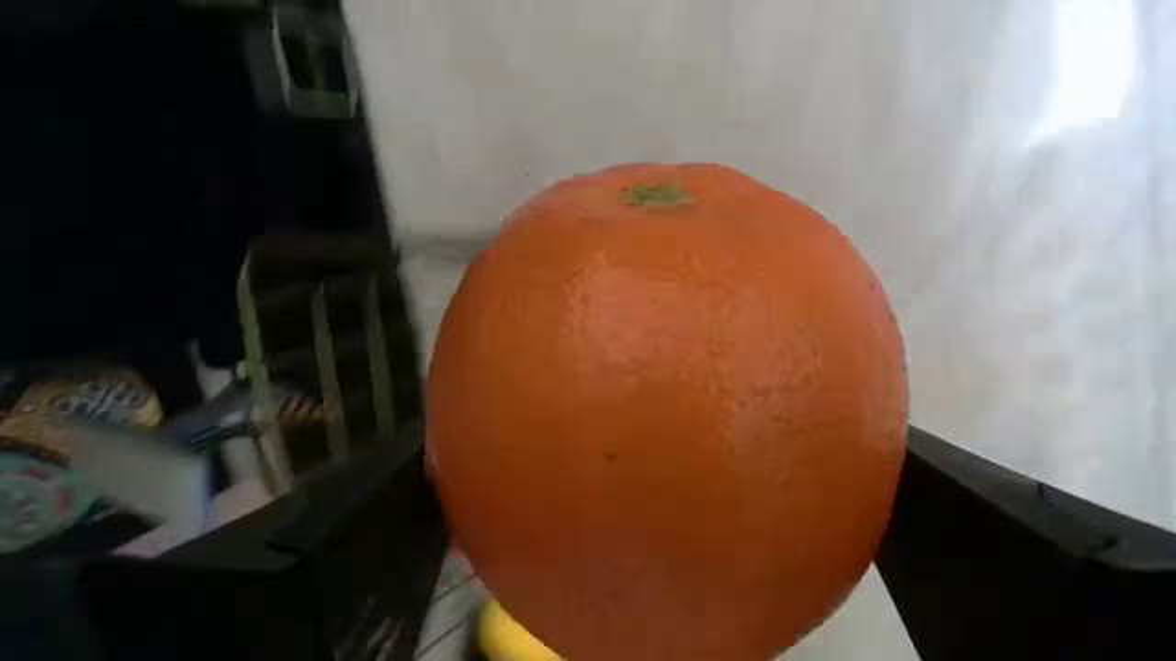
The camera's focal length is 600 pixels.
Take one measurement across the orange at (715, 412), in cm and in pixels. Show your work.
Actual span ≈ 6.4 cm
Edge pixels: (427, 412), (906, 412)
Apparent span = 906 - 427 = 479 px
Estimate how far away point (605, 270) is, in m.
0.070
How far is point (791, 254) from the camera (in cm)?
7.3
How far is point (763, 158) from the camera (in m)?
0.263
